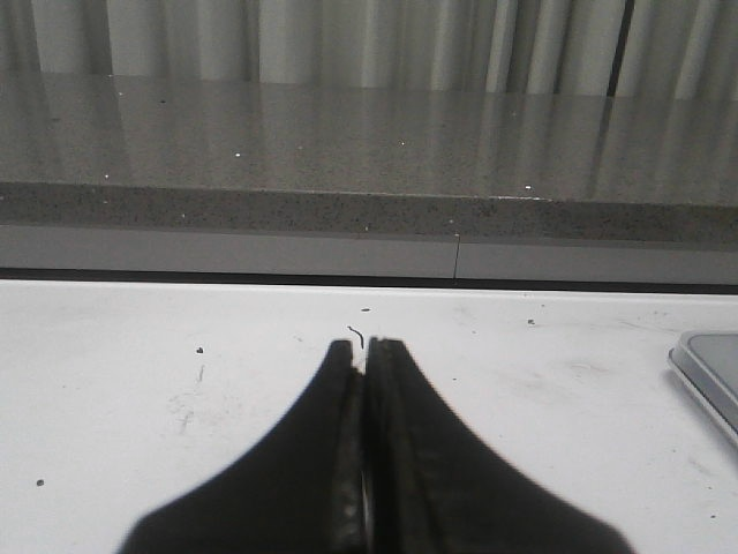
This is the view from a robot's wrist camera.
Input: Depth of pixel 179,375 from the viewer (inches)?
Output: 16.3
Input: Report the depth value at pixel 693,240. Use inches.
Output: 21.1
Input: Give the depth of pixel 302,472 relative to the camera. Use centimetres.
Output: 7.1
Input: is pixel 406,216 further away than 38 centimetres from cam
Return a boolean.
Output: True
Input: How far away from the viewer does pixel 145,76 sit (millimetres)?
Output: 1094
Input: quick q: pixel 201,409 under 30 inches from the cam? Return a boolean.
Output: True
